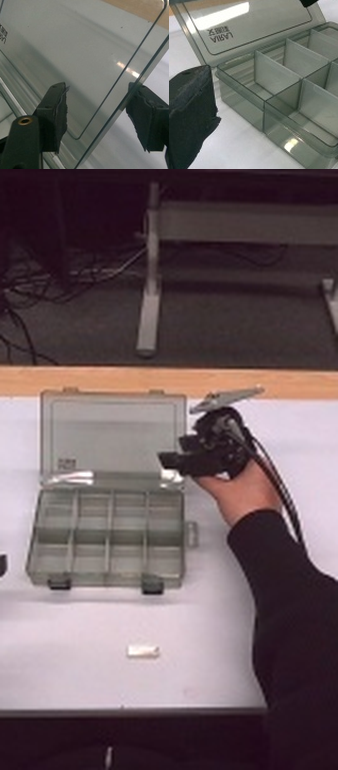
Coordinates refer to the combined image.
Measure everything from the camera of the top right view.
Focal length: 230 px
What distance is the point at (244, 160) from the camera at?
18.9 cm
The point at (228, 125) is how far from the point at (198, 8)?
12.3 cm
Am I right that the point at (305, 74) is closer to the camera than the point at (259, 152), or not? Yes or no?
no
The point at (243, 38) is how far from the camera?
25.8 cm
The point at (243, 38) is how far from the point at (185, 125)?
18.9 cm
